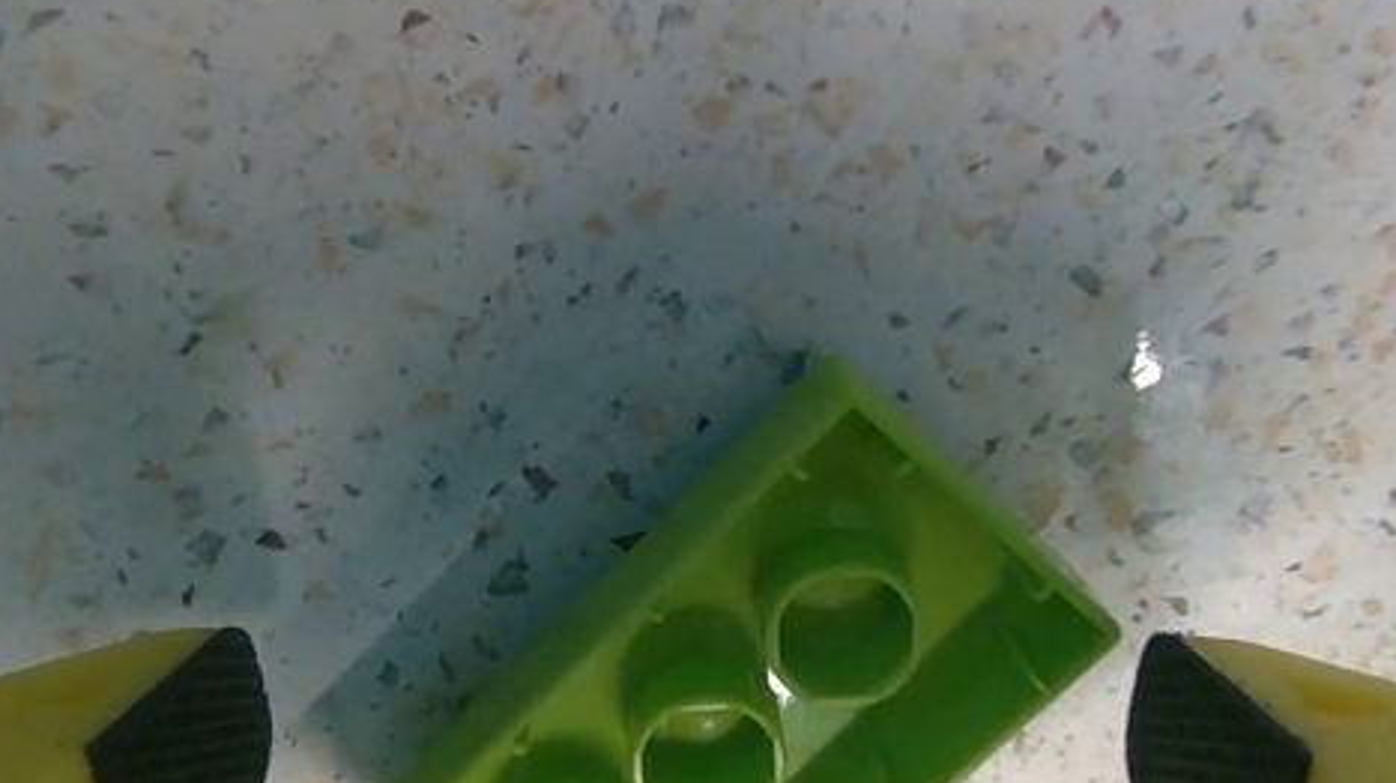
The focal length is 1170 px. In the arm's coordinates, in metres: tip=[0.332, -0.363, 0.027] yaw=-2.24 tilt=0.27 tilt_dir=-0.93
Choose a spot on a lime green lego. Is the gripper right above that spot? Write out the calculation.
Lime green lego: pixel (727, 718)
Where the gripper would land: (695, 681)
Error right in the picture ≈ 0.003 m
Error up in the picture ≈ -0.005 m
Picture right, in the arm's axes = (cos(yaw), sin(yaw)) = (cos(-2.24), sin(-2.24)) = (-0.620, -0.784)
Picture up, in the arm's axes = (-sin(yaw), cos(yaw)) = (0.784, -0.620)
Move = error right × picture right + error up × picture up = 0.003 × (-0.620, -0.784) + (-0.005) × (0.784, -0.620) = (-0.006, 0.001) m
Goal = tip + move = (0.332, -0.363) + (-0.006, 0.001) = (0.326, -0.362) m
Distance to move = √((-0.006)² + 0.001²) = 0.006 m
Lined up (within 0.02 m)? 0.006 < 0.02, so yes
